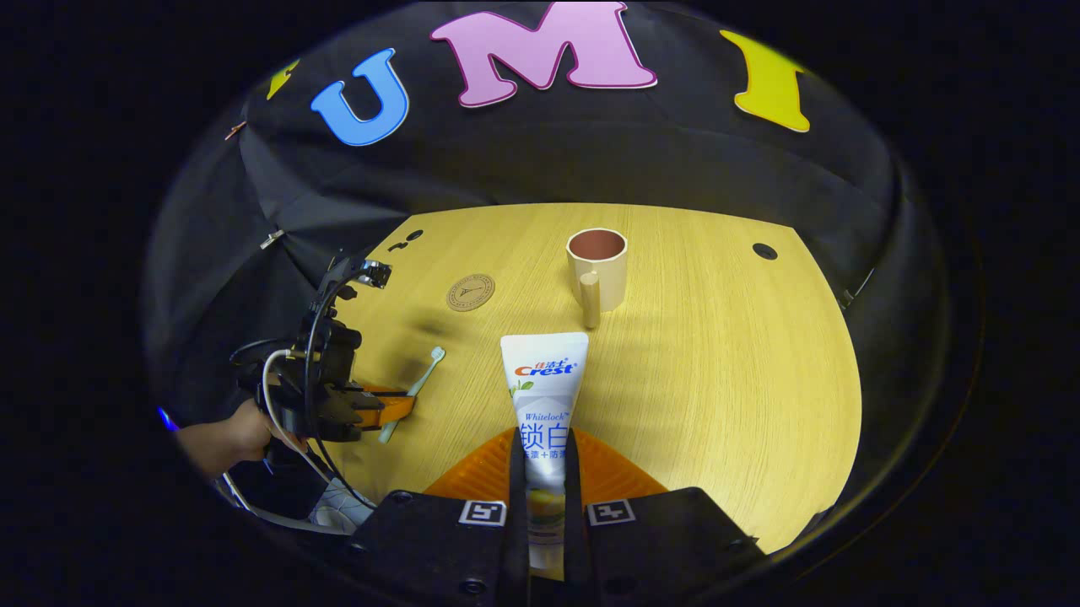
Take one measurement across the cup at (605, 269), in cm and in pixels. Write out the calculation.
Actual span ≈ 7.2 cm
Opposite edges: (569, 269), (626, 269)
Span in pixels = 626 - 569 = 57 px
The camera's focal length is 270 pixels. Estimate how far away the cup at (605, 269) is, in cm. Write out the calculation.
Distance from the camera = focal length × actual span / span in pixels = 270 × 7.2 / 57 = 34.1 cm
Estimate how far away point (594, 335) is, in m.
0.353
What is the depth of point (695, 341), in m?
0.309
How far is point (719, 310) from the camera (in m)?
0.329
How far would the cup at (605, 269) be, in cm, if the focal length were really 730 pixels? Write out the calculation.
Distance from the camera = focal length × actual span / span in pixels = 730 × 7.2 / 57 = 92.2 cm
